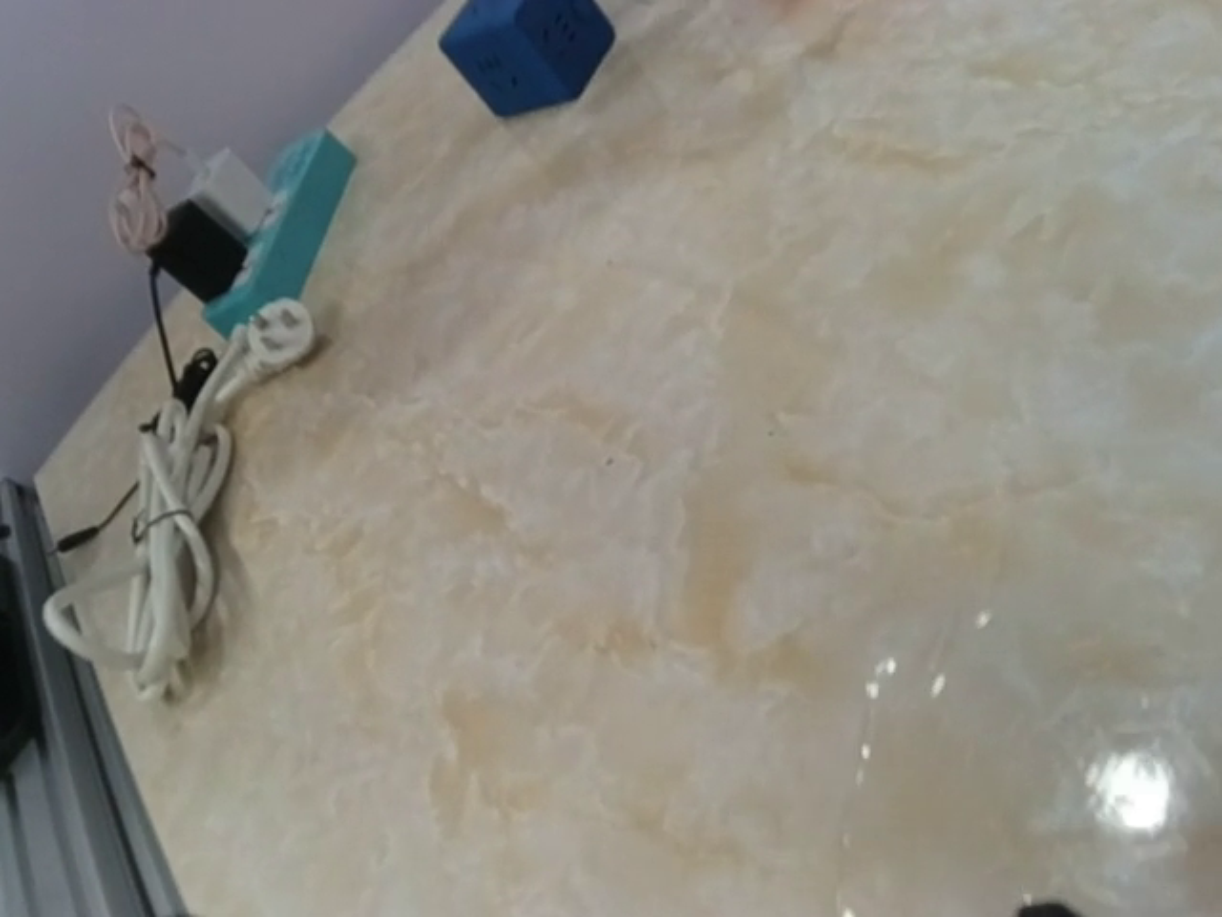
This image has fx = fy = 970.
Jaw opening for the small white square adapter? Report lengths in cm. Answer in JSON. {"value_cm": 4.7}
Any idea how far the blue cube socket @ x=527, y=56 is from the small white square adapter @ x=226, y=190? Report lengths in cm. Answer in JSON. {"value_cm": 20.3}
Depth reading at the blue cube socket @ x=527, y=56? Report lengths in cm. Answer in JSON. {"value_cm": 47.3}
